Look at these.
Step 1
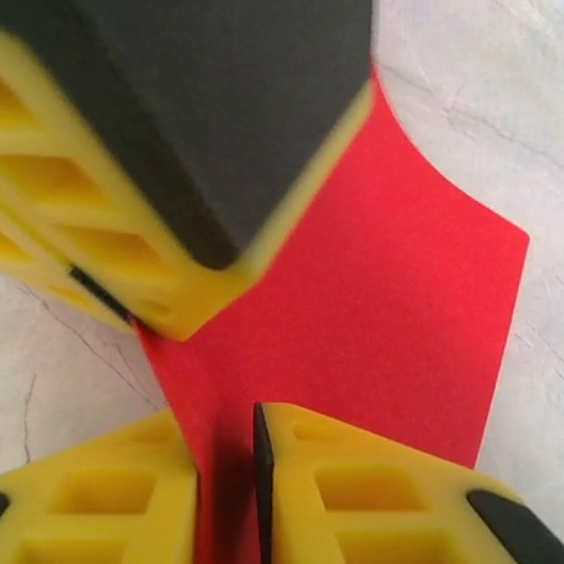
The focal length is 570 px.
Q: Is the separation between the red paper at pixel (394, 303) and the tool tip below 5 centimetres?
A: no
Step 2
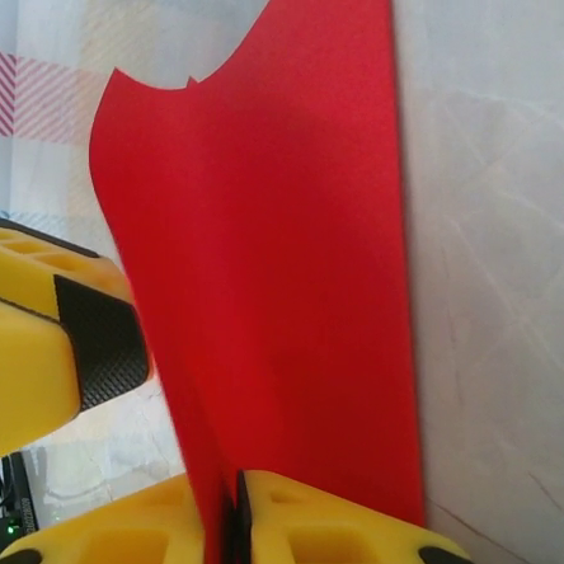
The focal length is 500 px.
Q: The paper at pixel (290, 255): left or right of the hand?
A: right
